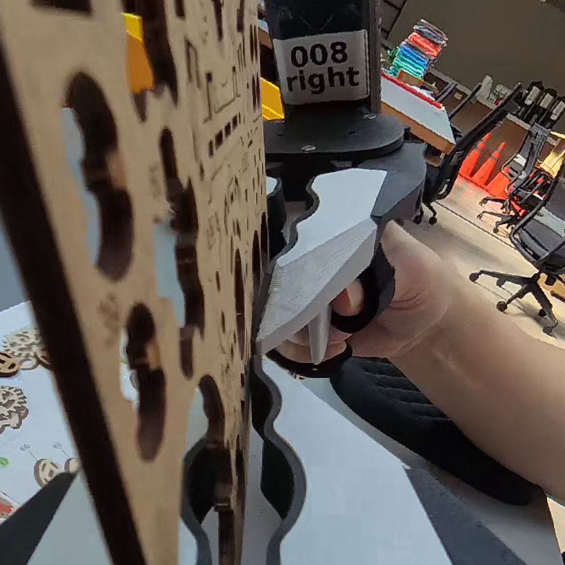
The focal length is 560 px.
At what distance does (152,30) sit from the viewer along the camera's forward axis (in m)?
0.070

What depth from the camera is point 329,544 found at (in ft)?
0.245

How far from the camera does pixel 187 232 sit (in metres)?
0.077

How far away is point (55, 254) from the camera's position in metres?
0.039

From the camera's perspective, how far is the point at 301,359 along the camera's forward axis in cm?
27.7

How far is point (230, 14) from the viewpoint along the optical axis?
11.6 cm

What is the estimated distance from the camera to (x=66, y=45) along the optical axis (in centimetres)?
4.3
